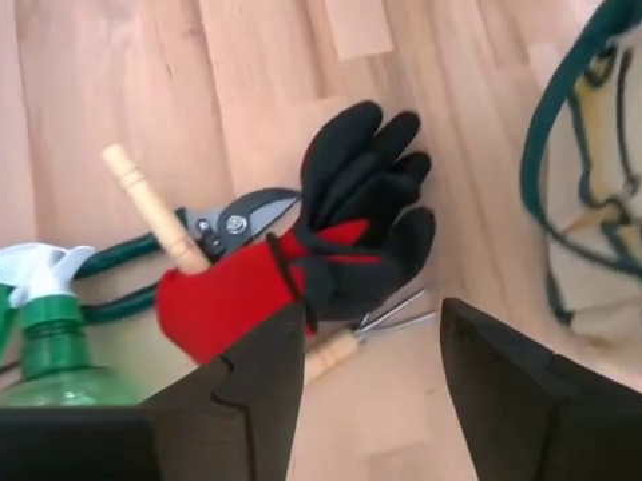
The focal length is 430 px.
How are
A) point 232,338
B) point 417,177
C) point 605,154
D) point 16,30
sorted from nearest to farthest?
1. point 605,154
2. point 232,338
3. point 417,177
4. point 16,30

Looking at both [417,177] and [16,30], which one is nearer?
[417,177]

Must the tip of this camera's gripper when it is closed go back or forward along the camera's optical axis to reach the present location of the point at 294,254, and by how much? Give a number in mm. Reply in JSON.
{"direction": "forward", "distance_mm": 131}

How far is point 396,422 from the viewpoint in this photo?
0.271 m

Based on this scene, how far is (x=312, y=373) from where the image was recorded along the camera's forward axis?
264 millimetres

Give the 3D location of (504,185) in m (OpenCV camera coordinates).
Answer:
(0.128, -0.039, 0.297)

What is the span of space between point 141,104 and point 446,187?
0.226 m

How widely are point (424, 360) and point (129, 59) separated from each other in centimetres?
30.1

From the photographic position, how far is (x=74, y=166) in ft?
1.014

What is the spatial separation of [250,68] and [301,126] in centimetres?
5.9

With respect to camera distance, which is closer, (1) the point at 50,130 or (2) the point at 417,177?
(2) the point at 417,177

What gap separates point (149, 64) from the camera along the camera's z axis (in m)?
0.323

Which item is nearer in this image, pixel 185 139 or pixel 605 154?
pixel 605 154

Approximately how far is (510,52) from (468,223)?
13.6cm

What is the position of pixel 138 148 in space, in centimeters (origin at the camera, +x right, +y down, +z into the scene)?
(-12.9, -6.5, 31.0)

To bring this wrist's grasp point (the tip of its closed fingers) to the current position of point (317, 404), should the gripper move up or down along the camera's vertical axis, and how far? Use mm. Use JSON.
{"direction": "down", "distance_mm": 85}

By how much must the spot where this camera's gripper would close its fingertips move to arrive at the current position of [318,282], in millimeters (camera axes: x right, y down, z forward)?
(-15, 4, 126)

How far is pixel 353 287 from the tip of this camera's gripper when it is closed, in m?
0.132

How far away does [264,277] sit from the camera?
235 millimetres

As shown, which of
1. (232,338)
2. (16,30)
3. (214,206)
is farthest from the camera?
(16,30)

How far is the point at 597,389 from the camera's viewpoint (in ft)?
0.202

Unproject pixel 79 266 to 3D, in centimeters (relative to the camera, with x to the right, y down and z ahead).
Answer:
(-14.6, 1.6, 26.5)

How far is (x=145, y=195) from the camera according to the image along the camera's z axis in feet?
0.853

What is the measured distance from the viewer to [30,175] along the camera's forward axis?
1.014ft

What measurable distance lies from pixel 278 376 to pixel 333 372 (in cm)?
21.5

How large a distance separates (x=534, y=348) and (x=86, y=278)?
29.1 centimetres

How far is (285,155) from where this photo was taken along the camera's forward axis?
306 millimetres
